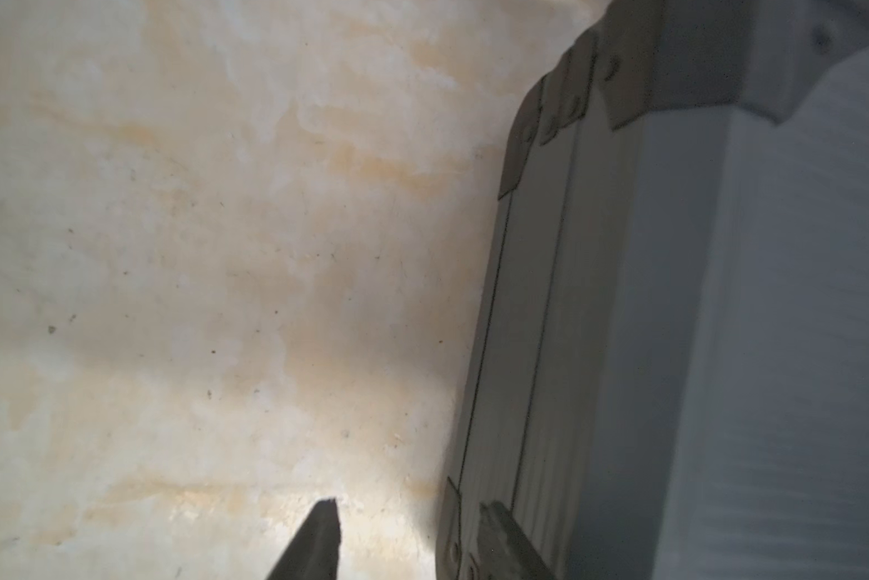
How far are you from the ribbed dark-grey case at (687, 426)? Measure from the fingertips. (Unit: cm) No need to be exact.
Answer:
Around 7 cm to the ribbed dark-grey case at (687, 426).
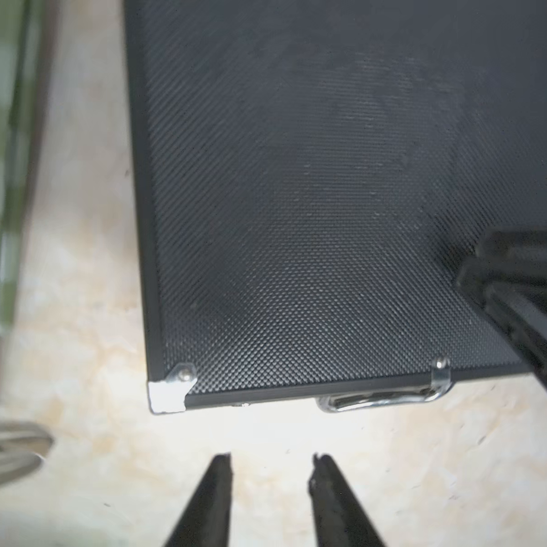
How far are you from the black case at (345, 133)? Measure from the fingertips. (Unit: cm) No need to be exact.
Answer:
Around 12 cm to the black case at (345, 133).
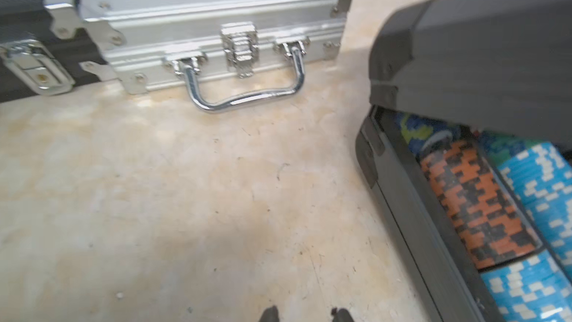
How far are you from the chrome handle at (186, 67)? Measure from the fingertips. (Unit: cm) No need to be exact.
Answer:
Around 19 cm to the chrome handle at (186, 67).
